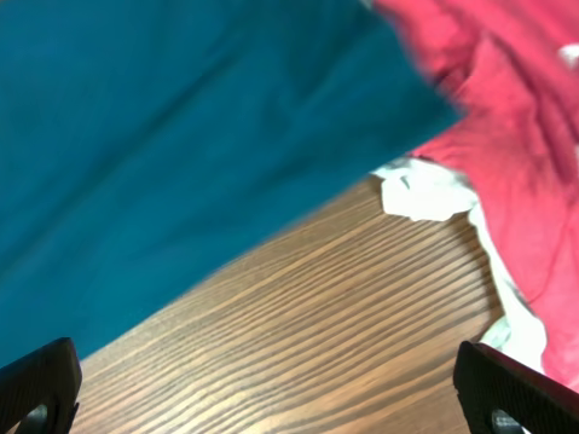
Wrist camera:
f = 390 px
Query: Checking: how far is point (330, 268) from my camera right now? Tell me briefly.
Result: About 30.0 centimetres.
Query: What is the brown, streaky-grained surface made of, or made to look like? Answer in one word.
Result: Wood
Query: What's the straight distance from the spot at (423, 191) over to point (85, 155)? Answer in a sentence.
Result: My estimate is 24.3 centimetres.
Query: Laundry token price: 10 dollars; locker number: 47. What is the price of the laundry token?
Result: The laundry token costs 10 dollars.
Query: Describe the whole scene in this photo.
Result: A large piece of dark blue fabric covers the upper left of a brown wood-grain surface, and crumpled red and white fabric lies to the right. Two black gripper tips show at the lower left and lower right edges.
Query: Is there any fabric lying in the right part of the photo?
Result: Yes, there is.
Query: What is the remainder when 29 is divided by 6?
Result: The remainder is 5.
